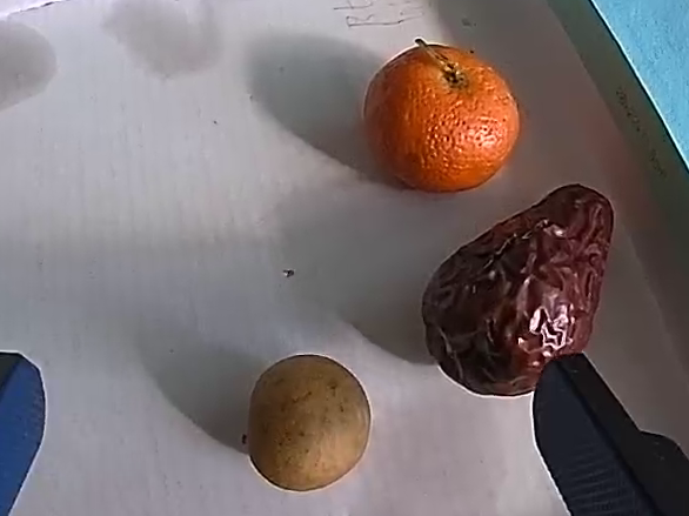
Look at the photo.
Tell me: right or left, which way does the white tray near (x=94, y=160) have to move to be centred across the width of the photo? right
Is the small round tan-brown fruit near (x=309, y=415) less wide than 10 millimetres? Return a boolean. false
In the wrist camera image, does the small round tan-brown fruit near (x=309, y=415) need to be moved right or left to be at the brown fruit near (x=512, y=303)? right
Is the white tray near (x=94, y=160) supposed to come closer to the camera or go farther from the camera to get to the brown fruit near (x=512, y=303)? closer
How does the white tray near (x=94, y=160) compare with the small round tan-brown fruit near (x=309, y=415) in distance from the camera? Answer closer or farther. farther
